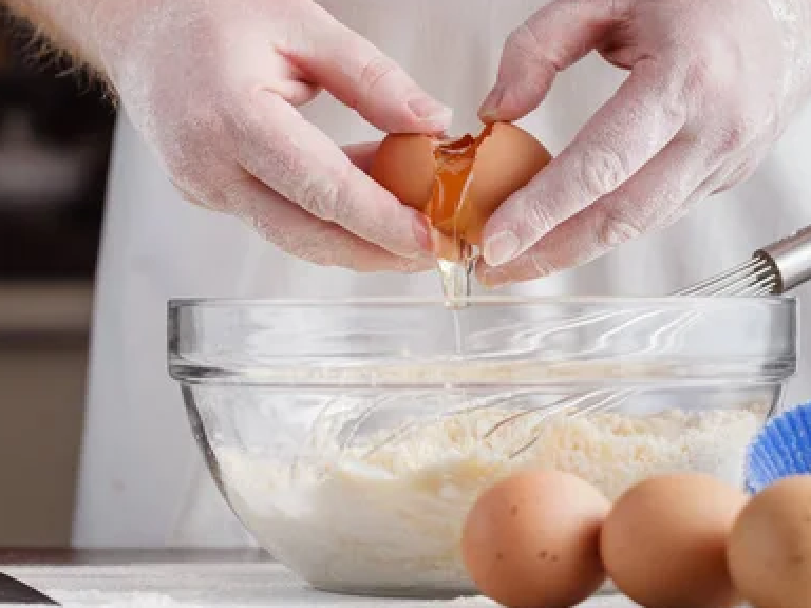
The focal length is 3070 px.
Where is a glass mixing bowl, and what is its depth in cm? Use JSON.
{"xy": [457, 412], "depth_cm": 105.4}
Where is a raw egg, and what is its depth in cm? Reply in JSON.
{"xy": [459, 176], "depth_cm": 109.3}
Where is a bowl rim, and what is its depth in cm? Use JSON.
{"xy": [497, 300], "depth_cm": 102.8}
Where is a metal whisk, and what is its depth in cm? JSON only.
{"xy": [780, 271], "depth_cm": 115.0}
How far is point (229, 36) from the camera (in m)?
1.09
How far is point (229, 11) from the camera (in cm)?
110.3
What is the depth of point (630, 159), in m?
1.09
